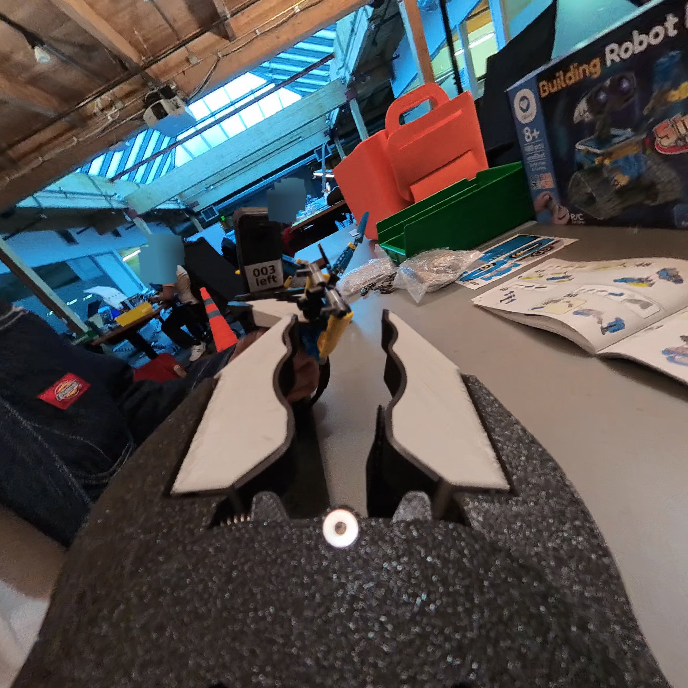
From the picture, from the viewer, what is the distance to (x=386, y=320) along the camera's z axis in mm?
126

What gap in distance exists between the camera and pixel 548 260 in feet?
1.35

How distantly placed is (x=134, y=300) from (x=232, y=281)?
9.221 feet

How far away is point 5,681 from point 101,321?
14.380ft

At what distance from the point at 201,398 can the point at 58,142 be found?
6.09 meters

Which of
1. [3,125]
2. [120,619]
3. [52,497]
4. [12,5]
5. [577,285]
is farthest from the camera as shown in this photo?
[3,125]

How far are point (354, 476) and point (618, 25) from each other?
51.7 centimetres

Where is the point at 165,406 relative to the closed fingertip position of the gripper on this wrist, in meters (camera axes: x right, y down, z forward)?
(-0.212, 0.090, 0.192)

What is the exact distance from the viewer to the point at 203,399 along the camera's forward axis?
0.276 feet

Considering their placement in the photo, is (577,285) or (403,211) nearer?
(577,285)

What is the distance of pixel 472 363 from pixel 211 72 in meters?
5.55

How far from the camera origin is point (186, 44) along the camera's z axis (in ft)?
12.22

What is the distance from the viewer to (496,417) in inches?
3.06

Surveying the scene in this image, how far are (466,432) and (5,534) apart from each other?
27.8cm

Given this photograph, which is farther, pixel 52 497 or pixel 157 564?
pixel 52 497

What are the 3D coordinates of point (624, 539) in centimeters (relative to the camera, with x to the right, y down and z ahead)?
(14.4, 10.1, 14.8)

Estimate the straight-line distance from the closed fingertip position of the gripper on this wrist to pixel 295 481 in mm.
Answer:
167

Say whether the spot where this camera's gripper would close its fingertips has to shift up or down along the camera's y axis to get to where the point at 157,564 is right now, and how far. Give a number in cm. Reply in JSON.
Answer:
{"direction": "down", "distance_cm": 5.3}

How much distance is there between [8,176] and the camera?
12.876 feet

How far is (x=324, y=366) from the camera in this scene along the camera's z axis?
352 millimetres

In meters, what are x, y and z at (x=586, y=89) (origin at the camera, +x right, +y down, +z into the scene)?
(0.294, -0.308, 0.349)

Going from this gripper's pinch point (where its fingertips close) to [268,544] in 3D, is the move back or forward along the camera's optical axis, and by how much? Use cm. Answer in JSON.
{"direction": "back", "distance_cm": 10.3}

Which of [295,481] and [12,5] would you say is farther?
[12,5]

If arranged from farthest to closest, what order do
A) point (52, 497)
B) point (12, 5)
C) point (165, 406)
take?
1. point (12, 5)
2. point (165, 406)
3. point (52, 497)

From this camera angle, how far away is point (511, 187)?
53.7 centimetres

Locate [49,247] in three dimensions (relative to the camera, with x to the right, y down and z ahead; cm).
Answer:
(-504.2, -165.8, 493.8)

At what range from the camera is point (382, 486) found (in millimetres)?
231
